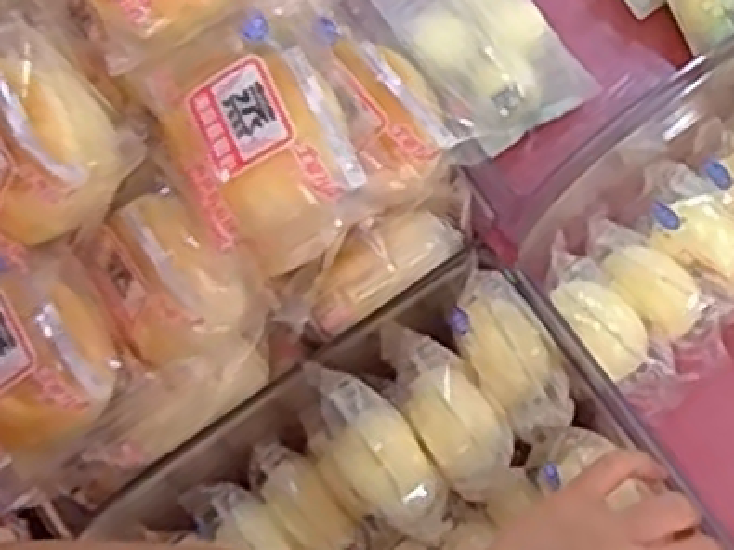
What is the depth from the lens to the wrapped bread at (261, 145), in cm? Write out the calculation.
Opposite edges: (200, 34), (322, 254)
Real size across the line of sight ~ 10.7 cm
Size in the image = sqrt((322 - 200)**2 + (254 - 34)**2) = 252 px
Focal length ~ 1120 px
Distance = focal length * real size / size in the image = 1120 * 10.7 / 252 = 47.6 cm
